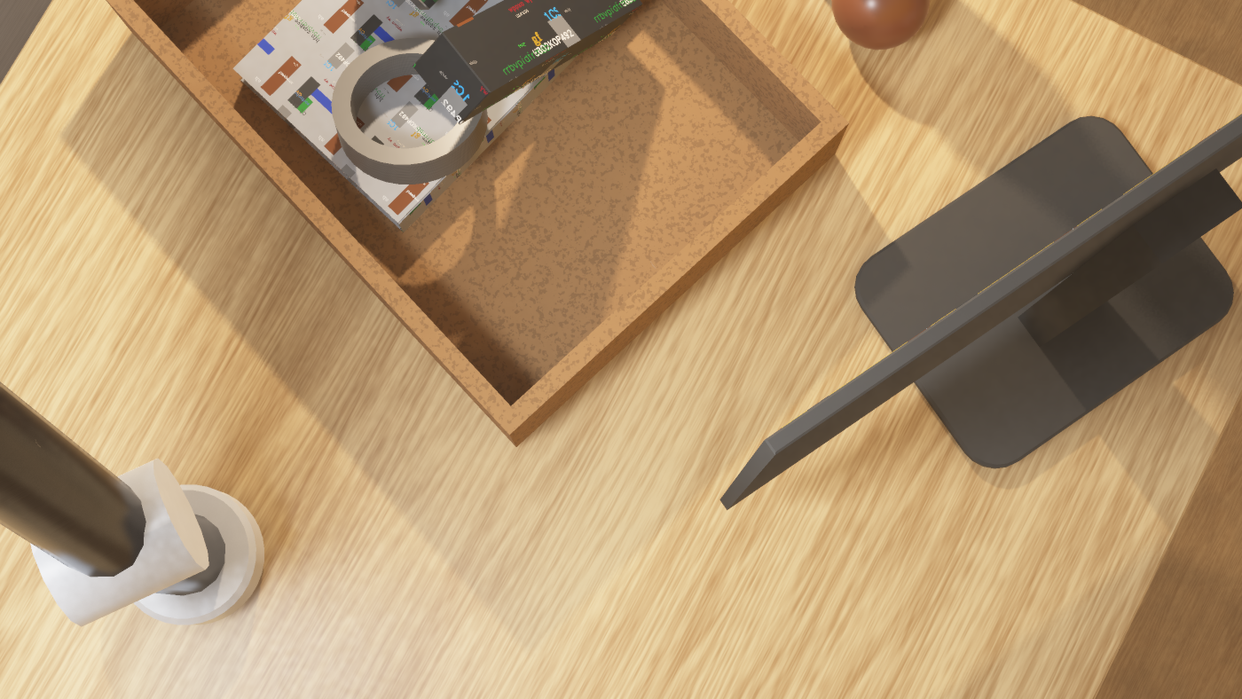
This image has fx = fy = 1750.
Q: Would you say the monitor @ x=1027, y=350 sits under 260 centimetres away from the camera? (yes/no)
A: yes
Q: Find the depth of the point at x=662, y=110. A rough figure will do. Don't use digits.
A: one hundred twenty-two centimetres
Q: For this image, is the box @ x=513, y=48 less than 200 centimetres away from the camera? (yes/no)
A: yes
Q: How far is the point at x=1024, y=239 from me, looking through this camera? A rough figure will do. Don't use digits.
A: one hundred twenty centimetres
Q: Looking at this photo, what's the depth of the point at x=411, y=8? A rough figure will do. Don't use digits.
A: one hundred twenty centimetres
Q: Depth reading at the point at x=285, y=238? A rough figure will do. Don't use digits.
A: one hundred twenty-one centimetres
